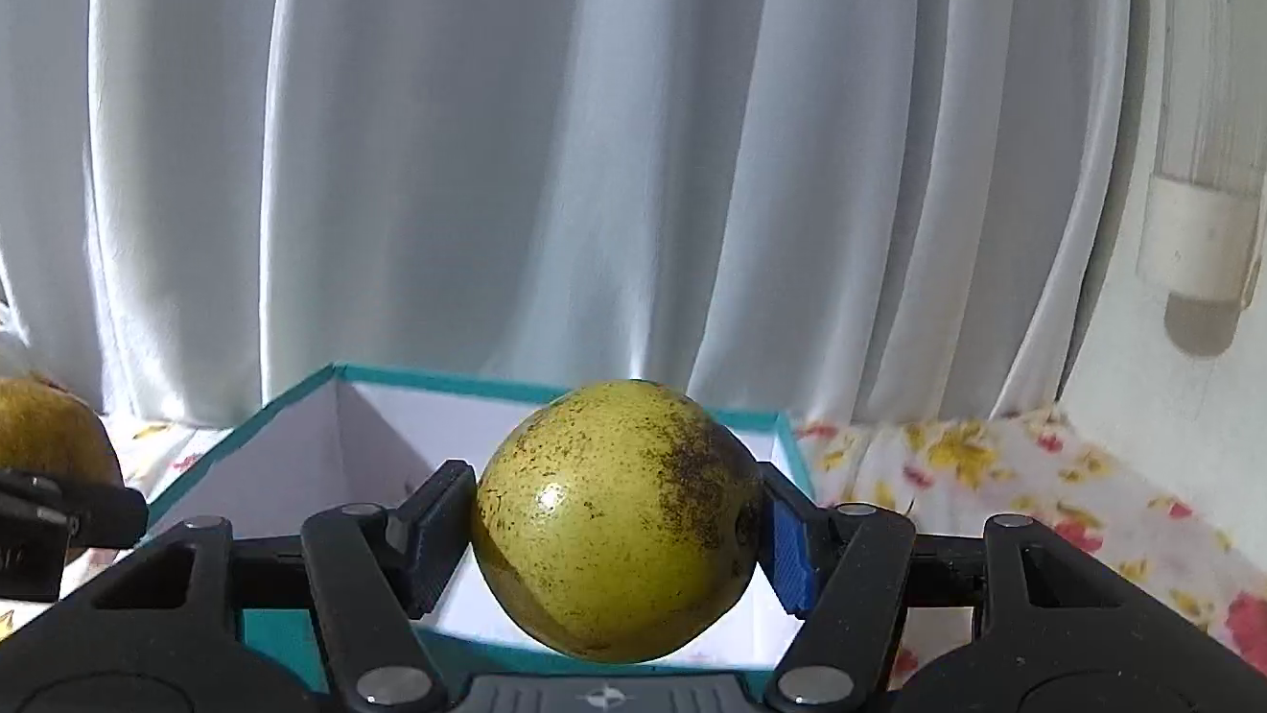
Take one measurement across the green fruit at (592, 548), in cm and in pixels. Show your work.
True span ≈ 4.8 cm
Opposite edges: (516, 624), (717, 424)
Apparent span = sqrt((717 - 516)^2 + (624 - 424)^2) = 284 px
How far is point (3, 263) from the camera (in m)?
0.465
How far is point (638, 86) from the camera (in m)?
0.477
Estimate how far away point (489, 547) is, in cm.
11.3
